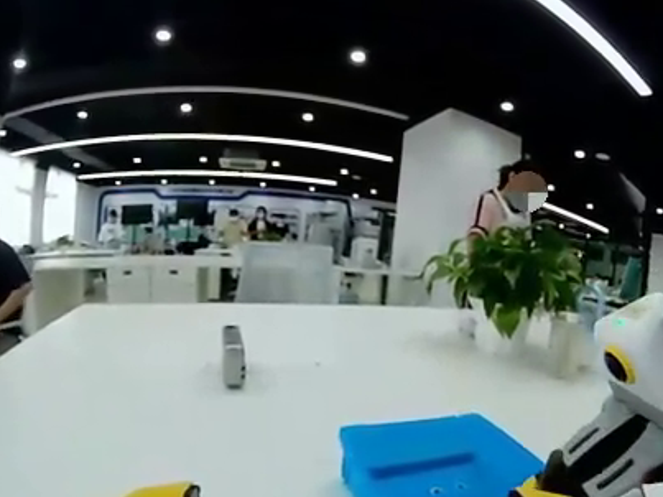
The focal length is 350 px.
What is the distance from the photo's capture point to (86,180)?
5.283 m

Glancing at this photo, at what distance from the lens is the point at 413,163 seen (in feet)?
12.364

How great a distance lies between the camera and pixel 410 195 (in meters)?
3.735

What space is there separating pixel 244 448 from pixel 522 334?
2.248 ft

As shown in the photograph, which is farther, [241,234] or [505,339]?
[241,234]

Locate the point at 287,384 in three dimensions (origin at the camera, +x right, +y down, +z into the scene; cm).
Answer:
(-7.3, 21.1, 51.5)

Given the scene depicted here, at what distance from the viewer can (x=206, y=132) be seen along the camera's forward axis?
4677 mm

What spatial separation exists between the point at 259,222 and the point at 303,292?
143.31 inches

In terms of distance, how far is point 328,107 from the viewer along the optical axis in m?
4.146

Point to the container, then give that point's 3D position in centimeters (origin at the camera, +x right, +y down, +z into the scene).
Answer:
[433, 474], at (10.3, 22.7, 28.7)

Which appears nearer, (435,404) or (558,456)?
(558,456)

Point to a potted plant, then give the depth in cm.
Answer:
(512, 272), 65.0 cm

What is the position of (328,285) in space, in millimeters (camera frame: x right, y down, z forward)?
(-17, 191, 1787)

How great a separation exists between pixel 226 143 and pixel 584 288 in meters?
5.287

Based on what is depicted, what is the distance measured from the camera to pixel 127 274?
2.346 m

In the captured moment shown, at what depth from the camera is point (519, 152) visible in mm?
3294

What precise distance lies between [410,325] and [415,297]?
243.7 centimetres

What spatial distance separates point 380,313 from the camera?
1.148 metres

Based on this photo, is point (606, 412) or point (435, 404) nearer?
point (606, 412)
